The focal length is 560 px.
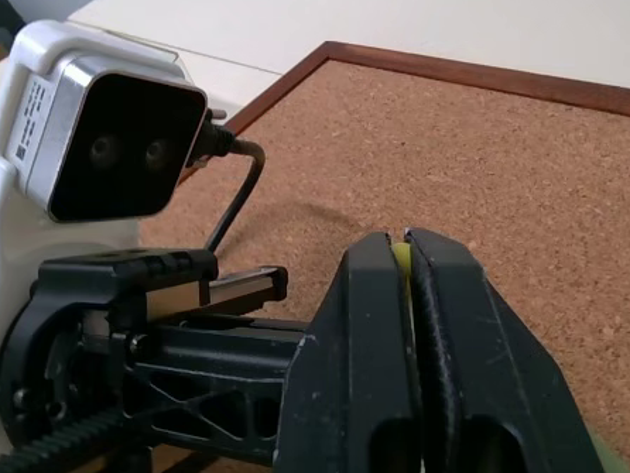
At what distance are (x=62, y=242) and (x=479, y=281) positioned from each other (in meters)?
0.114

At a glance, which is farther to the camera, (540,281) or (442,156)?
(442,156)

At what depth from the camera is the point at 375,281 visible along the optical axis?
0.245 feet

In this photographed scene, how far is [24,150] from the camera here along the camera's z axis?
13.4cm

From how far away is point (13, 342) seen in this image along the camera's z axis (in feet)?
0.444

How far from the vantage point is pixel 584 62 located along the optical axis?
0.963 feet

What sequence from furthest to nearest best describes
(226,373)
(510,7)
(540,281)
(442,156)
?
1. (510,7)
2. (442,156)
3. (540,281)
4. (226,373)

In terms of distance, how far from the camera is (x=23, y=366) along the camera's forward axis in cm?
13.3

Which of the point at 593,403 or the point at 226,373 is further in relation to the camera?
the point at 593,403

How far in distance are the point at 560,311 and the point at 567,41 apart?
0.198 m

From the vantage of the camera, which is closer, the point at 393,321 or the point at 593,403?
the point at 393,321

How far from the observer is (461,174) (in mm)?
254

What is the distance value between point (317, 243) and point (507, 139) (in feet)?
0.342

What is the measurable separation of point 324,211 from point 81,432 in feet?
0.547

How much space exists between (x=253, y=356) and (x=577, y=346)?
11.6 cm

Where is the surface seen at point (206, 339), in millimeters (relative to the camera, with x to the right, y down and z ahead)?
(-24, 23, 126)

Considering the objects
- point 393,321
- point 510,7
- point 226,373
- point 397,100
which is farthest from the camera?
point 510,7

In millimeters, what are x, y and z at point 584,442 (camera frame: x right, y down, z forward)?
(28, 22, 58)

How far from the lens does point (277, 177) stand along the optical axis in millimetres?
304

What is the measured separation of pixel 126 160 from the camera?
144mm

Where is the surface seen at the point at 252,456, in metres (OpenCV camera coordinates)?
(-0.012, 0.043, 0.113)

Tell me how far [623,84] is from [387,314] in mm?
266

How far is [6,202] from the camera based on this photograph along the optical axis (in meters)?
0.135
